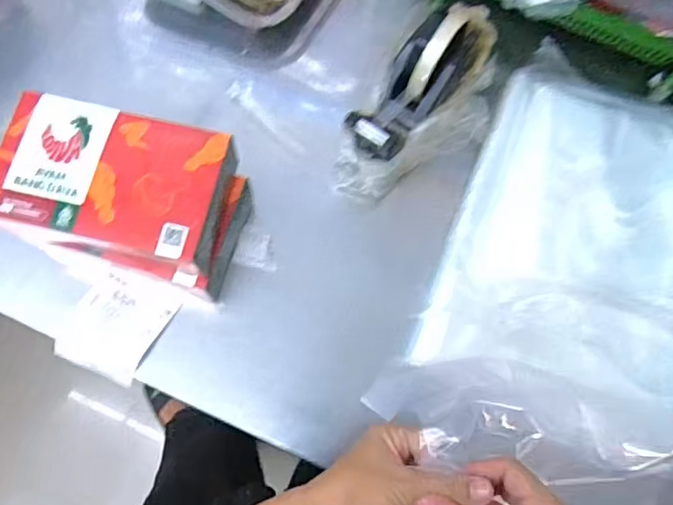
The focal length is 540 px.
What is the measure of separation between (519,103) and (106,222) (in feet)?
1.354

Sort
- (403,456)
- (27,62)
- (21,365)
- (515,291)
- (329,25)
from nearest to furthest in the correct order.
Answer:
(403,456) → (515,291) → (27,62) → (329,25) → (21,365)

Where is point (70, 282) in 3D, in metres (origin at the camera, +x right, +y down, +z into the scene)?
(-0.254, 0.029, 0.496)

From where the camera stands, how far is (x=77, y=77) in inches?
22.40

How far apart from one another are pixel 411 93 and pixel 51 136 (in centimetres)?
30.7

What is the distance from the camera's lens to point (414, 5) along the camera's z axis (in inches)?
24.12

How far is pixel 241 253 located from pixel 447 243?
7.74 inches

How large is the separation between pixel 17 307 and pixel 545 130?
1.737ft

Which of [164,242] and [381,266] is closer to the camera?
[164,242]

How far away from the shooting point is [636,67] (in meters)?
0.606

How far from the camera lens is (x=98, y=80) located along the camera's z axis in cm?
56.9

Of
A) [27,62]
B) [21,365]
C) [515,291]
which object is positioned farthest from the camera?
[21,365]

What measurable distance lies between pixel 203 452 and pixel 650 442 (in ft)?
1.583

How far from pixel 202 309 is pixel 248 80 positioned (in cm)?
25.0

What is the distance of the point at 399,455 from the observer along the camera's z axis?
15.64 inches

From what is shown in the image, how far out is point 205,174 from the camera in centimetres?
41.7

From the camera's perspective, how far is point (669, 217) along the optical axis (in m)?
0.524

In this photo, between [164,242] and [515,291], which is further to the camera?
[515,291]

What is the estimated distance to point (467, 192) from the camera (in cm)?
53.5

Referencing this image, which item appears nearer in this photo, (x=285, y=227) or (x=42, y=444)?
(x=285, y=227)

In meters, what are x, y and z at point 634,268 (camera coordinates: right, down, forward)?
(0.274, 0.015, 0.514)

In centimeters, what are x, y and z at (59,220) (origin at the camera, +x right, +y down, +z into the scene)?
(-21.2, -2.4, 39.8)

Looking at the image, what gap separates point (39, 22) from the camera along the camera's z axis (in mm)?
590
